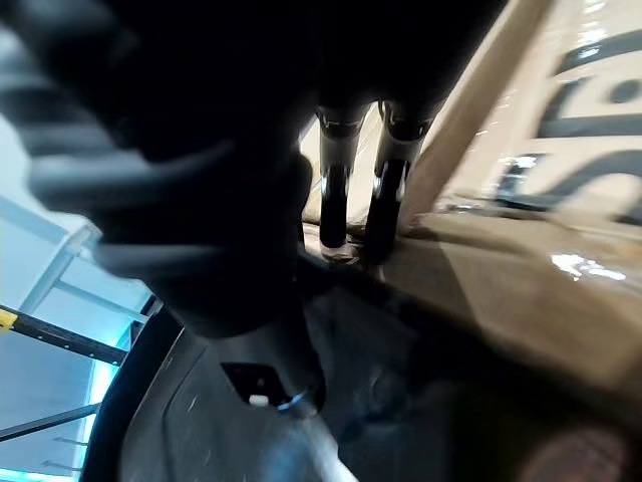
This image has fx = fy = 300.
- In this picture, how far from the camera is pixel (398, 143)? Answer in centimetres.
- In this image, the depth of pixel (398, 143) is roughly 9.7 centimetres.
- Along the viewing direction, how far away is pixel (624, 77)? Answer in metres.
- Measured from the camera, pixel (624, 77) is 0.119 metres away.
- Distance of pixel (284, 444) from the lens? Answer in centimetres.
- The z-distance from the camera to pixel (284, 444) is 12.9 centimetres.
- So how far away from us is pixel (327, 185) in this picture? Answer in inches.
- The camera is separated from pixel (327, 185) by 4.6 inches.
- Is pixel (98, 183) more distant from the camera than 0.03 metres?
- Yes.
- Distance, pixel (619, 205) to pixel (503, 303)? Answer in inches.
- Pixel (619, 205) and pixel (503, 303) are 2.2 inches apart.
